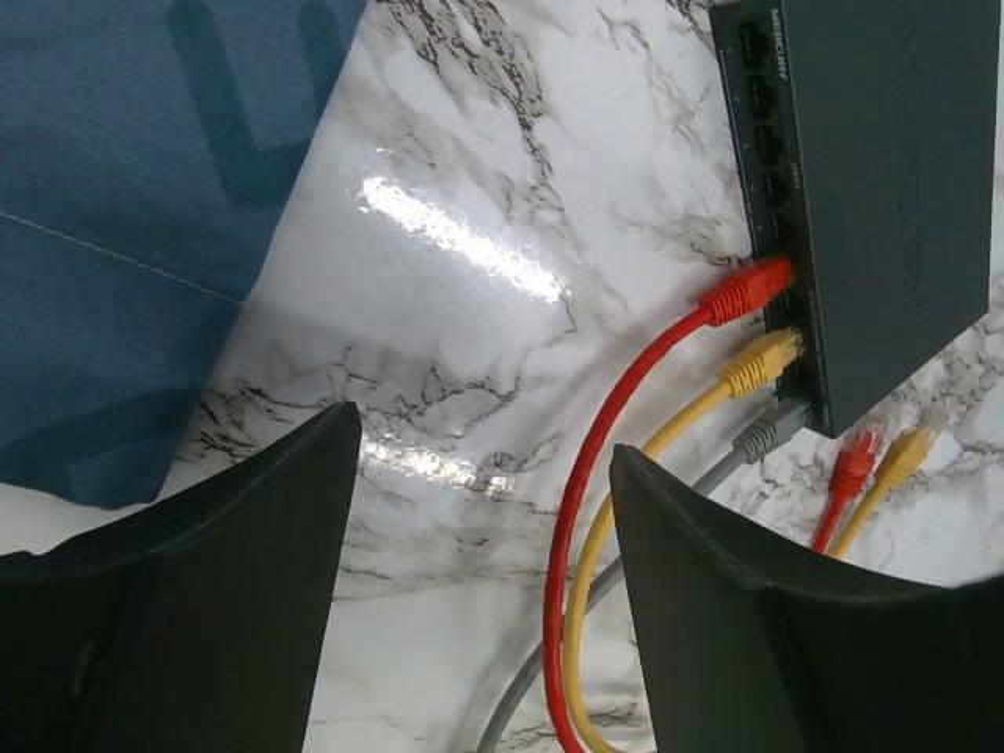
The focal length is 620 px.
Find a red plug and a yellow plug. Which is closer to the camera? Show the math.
Red plug: pixel (761, 281), depth ≈ 20.2 cm
Yellow plug: pixel (907, 454), depth ≈ 27.7 cm
Comparison: 20.2 < 27.7
Answer: red plug
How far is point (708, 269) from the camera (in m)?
0.210
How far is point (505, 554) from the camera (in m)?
0.208
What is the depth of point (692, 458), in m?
0.238
